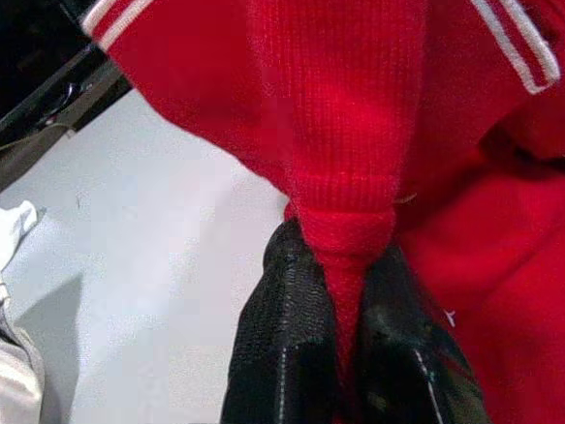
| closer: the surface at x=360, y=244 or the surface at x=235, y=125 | The surface at x=360, y=244 |
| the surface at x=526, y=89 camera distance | 8cm |
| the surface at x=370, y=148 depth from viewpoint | 6cm |
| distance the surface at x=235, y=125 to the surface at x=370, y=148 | 4cm |
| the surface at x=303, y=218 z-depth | 7cm |
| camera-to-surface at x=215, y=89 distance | 9cm |
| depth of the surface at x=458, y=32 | 7cm |
